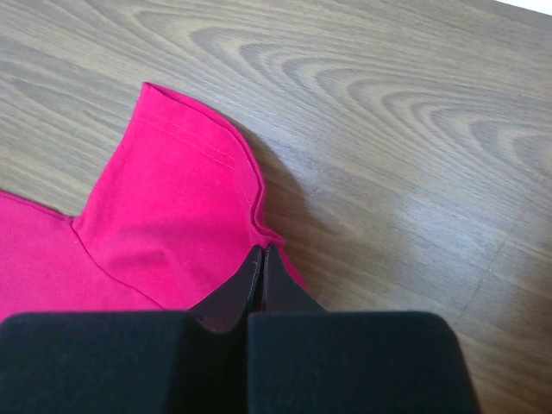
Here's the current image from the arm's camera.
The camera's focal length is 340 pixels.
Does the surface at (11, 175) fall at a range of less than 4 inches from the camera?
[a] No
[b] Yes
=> a
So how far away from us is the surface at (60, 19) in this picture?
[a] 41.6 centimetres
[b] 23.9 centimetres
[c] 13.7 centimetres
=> b
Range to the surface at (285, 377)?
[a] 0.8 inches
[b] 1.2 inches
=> b
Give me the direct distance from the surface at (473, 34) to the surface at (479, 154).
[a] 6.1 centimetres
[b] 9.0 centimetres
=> a
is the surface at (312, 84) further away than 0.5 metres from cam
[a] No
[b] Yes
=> a
